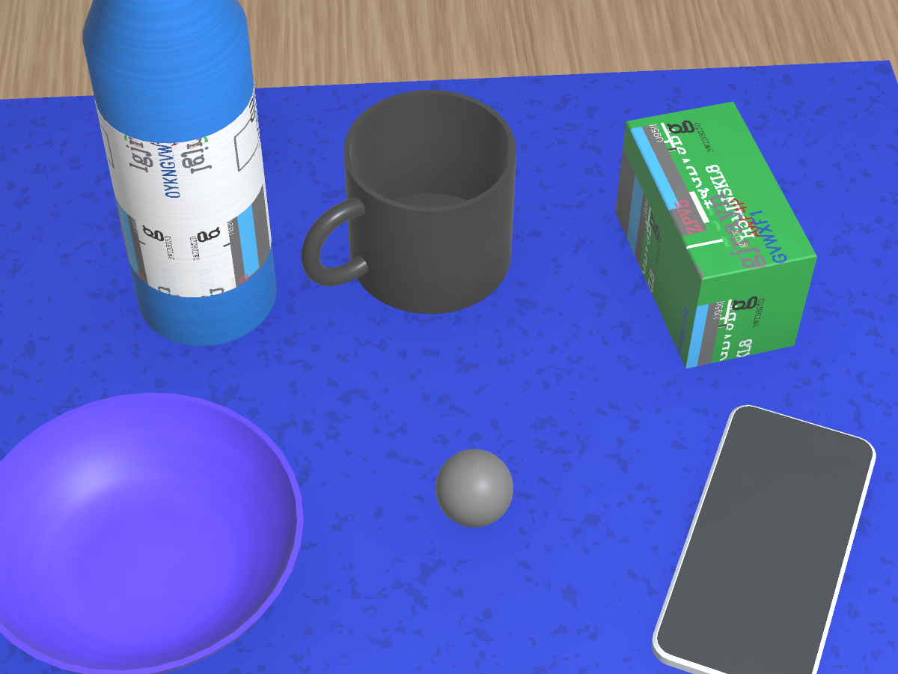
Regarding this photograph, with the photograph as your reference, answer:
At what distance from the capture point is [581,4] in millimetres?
2084

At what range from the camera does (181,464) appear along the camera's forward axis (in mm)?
844

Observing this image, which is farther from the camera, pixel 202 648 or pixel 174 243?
pixel 174 243

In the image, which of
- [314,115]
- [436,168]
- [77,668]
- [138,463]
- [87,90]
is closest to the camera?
[77,668]

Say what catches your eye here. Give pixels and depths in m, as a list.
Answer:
- mug (425, 171): 0.961 m
- ball (474, 488): 0.809 m

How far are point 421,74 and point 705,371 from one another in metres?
1.164

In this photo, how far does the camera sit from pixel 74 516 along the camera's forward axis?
2.727 ft

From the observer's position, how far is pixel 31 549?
31.99 inches

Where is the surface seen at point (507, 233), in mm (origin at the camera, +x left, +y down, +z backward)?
(-32, -56, -914)

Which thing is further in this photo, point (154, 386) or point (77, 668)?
point (154, 386)

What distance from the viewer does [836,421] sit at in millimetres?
878

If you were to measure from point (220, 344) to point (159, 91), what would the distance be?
0.182 m

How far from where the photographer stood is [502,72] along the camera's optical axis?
2.005 meters

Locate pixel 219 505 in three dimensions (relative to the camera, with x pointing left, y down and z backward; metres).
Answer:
(0.113, 0.083, -0.835)

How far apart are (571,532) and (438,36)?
1296mm

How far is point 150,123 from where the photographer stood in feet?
2.567

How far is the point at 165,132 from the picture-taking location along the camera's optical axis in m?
0.786

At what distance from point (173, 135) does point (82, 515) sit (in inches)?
7.62
